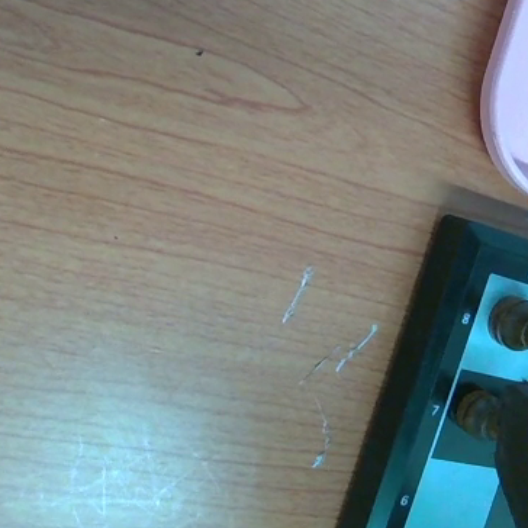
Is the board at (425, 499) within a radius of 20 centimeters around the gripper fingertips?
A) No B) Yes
B
